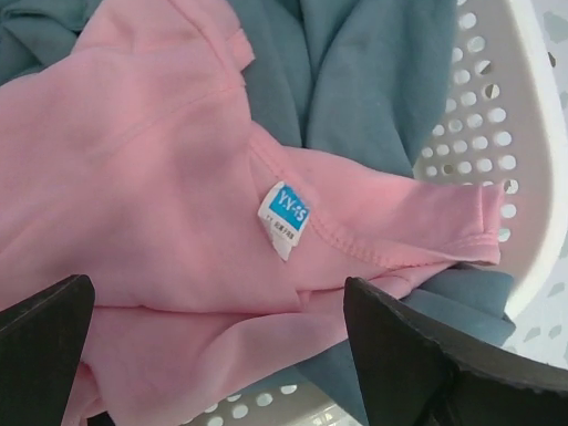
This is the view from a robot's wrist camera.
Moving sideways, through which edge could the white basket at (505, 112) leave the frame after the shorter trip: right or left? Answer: right
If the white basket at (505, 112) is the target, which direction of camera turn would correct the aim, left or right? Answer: right
